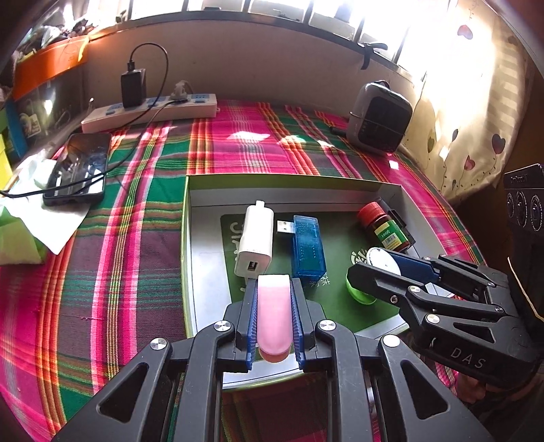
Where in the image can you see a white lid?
(383, 264)

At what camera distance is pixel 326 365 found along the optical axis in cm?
6.6

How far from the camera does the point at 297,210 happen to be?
20.0cm

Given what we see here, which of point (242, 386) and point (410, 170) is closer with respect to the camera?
point (242, 386)

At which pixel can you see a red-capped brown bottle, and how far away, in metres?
[384, 224], 0.174 metres

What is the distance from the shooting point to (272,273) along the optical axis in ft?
0.504

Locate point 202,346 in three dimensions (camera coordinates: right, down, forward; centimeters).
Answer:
(-2.5, 4.2, 6.5)

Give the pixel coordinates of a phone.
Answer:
[80, 169]

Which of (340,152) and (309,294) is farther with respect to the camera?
(340,152)

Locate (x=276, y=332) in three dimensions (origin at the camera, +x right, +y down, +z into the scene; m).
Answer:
(0.002, 0.050, 0.096)

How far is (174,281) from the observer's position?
5.28 inches

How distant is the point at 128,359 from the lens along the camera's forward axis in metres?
0.091

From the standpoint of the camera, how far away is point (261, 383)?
76 mm

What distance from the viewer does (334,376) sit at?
0.174ft

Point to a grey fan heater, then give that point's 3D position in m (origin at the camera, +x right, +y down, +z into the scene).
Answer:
(379, 117), at (0.193, -0.204, 0.297)

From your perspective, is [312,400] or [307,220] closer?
[312,400]

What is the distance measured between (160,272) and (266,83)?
1.540ft

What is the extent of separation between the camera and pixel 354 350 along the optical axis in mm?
63

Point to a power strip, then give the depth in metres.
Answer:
(149, 114), 0.264 metres

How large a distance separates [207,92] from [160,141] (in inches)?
10.09

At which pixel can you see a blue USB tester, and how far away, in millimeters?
(307, 248), 155 millimeters
